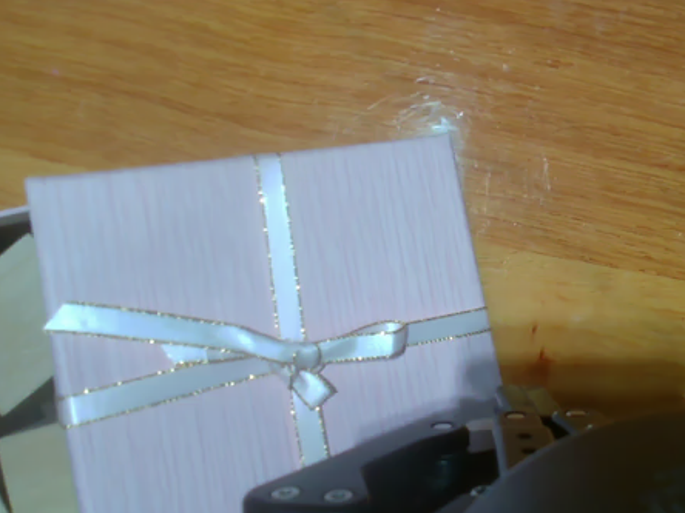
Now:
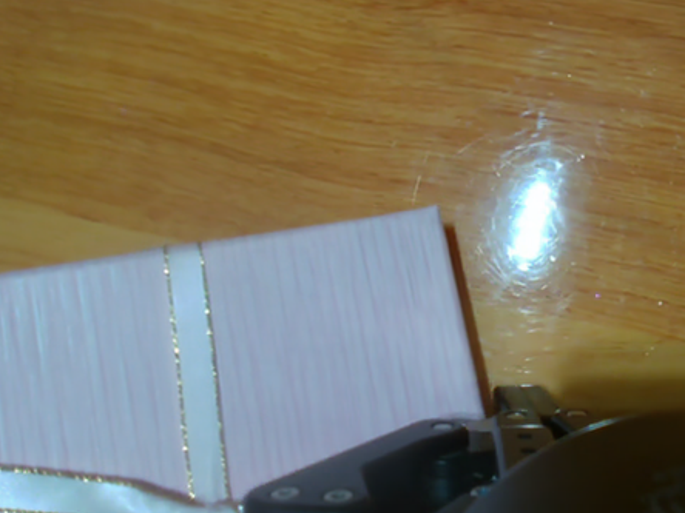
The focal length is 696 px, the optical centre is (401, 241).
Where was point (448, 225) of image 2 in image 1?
hidden
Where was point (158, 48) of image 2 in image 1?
[112, 15]
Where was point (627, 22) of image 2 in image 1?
[494, 11]
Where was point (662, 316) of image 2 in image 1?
[517, 234]
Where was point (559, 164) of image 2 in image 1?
[444, 119]
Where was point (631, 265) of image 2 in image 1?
[496, 196]
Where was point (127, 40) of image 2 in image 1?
[83, 8]
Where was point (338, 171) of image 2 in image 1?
[270, 122]
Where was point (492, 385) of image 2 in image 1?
hidden
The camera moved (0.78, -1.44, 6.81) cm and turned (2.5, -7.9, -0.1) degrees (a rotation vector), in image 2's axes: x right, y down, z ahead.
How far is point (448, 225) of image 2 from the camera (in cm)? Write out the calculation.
Same point in image 1: hidden, so can't triangulate
Depth by eye ≈ 24.0 cm
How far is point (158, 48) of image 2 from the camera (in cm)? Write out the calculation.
Same point in image 1: (112, 15)
Lens distortion: small
Without the rotation = (112, 15) rotated by (-2.5, 7.9, 0.1) degrees = (222, 57)
Disparity in x = 222 − 158 = 64 px
Pixels from centre = 222 − 401 = -179 px
Depth = (focal length × move right − pixels from centre × move ahead) ÷ disparity = (696 × 0.78 − (-179) × 6.81) ÷ 64 = (542.88 − (-1218.99)) ÷ 64 = 1761.87 ÷ 64 = 27.5 cm
